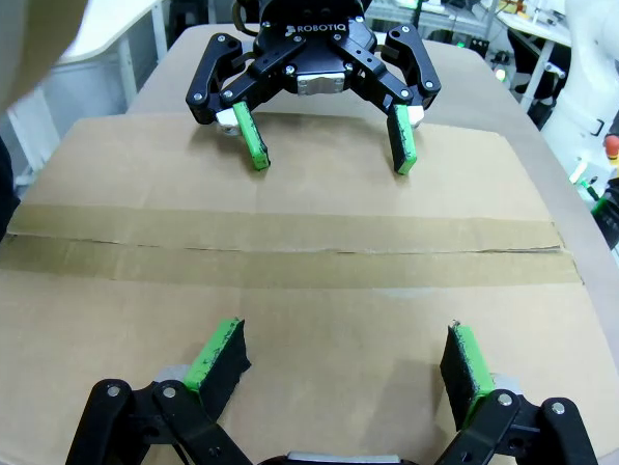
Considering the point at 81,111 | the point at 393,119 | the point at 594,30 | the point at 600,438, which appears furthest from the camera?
the point at 81,111

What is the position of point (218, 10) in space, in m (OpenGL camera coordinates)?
(-0.653, 1.569, -2.304)

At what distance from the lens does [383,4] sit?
1.30m

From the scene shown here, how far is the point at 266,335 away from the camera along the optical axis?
6.08 inches

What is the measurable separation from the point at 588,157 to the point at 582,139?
39mm

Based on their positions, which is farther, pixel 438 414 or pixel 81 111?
pixel 81 111

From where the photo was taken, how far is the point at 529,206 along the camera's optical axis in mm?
215

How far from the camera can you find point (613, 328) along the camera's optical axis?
276 mm

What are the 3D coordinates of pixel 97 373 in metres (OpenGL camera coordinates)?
(-0.090, -0.059, -0.135)

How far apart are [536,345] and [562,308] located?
32 mm

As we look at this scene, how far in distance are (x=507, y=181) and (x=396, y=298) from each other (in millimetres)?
129

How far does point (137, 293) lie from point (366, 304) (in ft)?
0.35

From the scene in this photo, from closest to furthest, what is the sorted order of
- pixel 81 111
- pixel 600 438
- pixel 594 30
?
pixel 600 438, pixel 594 30, pixel 81 111

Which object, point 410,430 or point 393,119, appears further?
point 393,119

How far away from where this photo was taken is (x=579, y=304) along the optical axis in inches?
6.59

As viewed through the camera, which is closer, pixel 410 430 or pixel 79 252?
pixel 410 430

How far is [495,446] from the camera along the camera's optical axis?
0.07 m

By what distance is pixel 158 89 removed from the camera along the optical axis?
1.599ft

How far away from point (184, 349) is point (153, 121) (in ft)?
0.58

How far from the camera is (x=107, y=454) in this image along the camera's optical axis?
0.07m

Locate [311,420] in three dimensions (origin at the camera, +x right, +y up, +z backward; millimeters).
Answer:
(1, -71, -131)

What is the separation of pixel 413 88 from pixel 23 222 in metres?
0.26

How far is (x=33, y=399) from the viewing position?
0.12 meters
